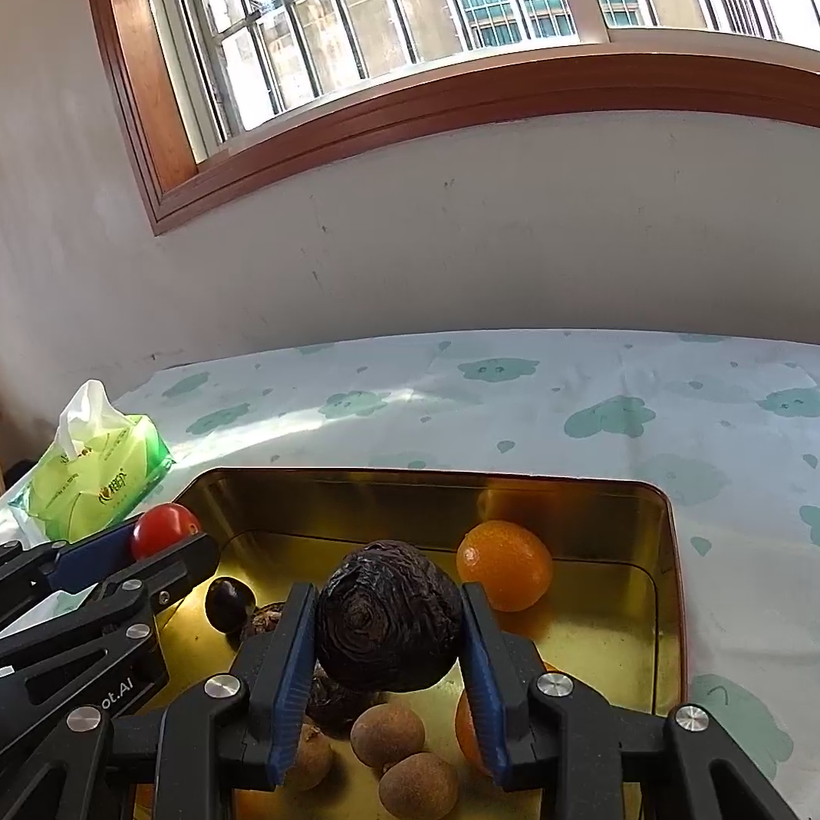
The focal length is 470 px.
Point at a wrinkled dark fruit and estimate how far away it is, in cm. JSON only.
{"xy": [389, 624], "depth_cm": 10.2}
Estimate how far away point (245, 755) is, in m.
0.064
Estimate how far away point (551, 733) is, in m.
0.067
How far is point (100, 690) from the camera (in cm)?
9.1
